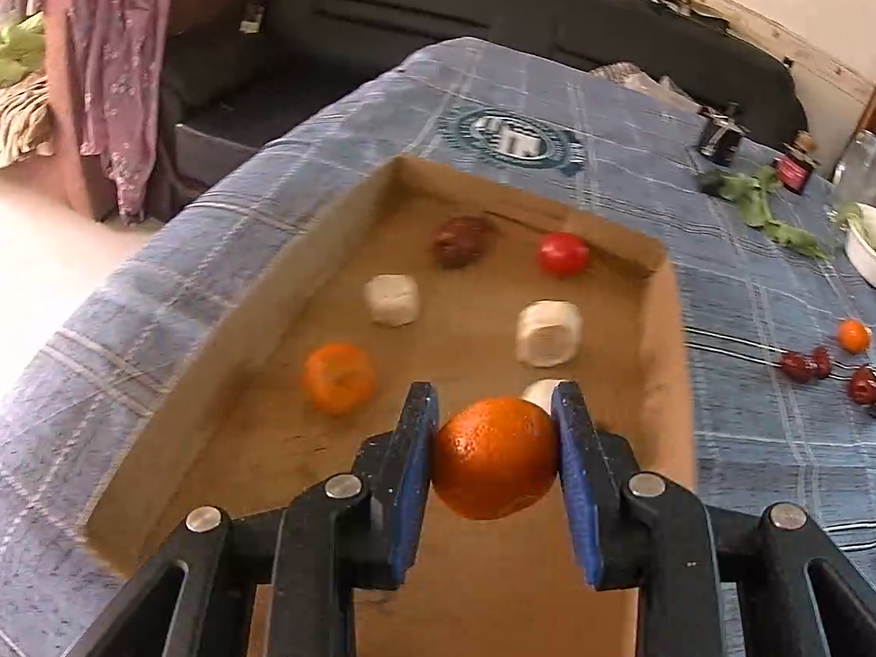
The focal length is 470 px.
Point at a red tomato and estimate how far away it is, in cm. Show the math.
Position in the image: (560, 254)
Opposite edges: (538, 254), (588, 254)
Size in pixels = 588 − 538 = 50 px
True size ≈ 3.4 cm
Depth = focal length × true size / size in pixels = 470 × 3.4 / 50 = 32.0 cm
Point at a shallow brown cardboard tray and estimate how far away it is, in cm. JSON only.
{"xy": [496, 652], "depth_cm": 13.5}
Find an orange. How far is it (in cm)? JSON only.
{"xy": [496, 451], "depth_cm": 10.0}
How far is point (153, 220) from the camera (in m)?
1.24
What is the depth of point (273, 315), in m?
0.21
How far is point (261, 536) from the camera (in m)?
0.07
